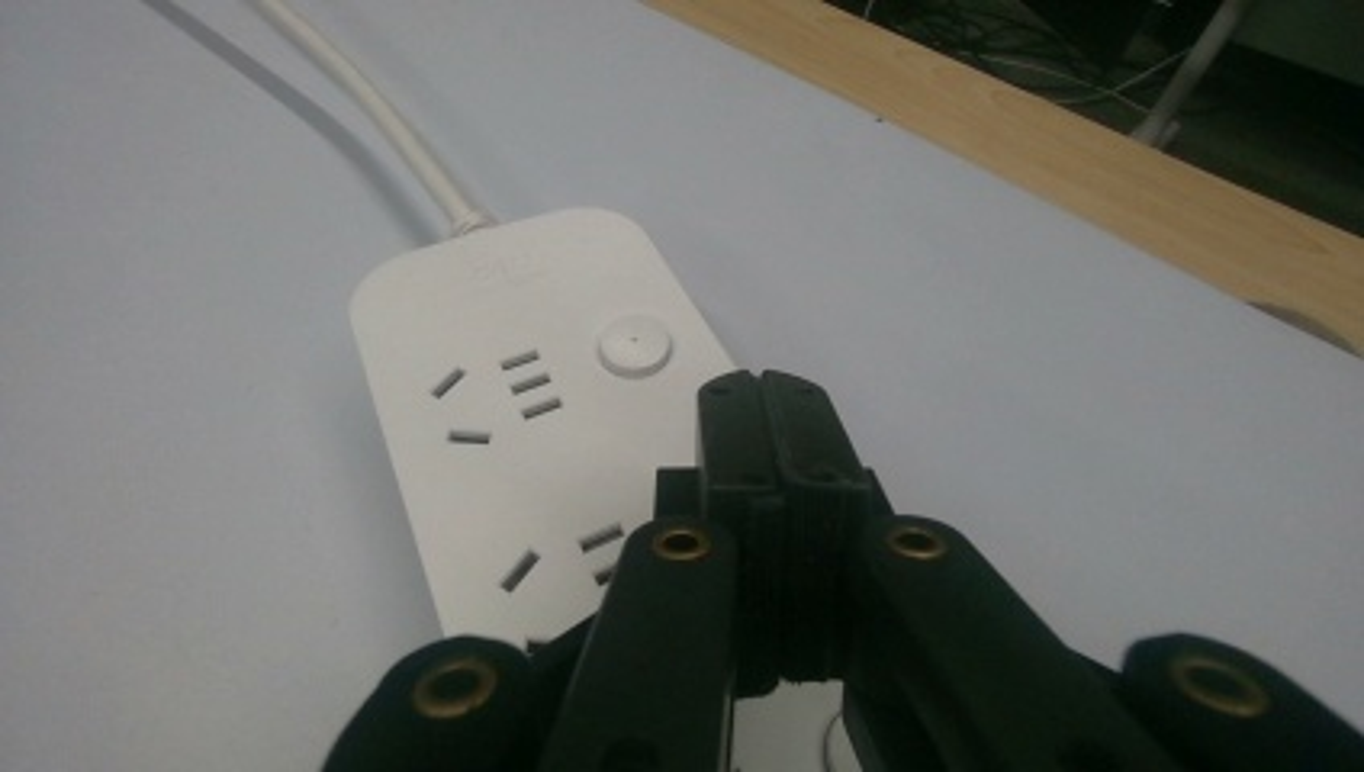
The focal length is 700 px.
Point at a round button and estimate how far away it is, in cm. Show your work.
Location: (632, 345)
Edges: (599, 345), (670, 345)
Apparent size = 670 − 599 = 71 px
Real size ≈ 1.4 cm
Distance from the camera = focal length × real size ÷ apparent size = 700 × 1.4 ÷ 71 = 13.8 cm
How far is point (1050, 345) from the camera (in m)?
0.192
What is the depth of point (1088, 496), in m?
0.164
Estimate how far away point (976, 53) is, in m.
1.536
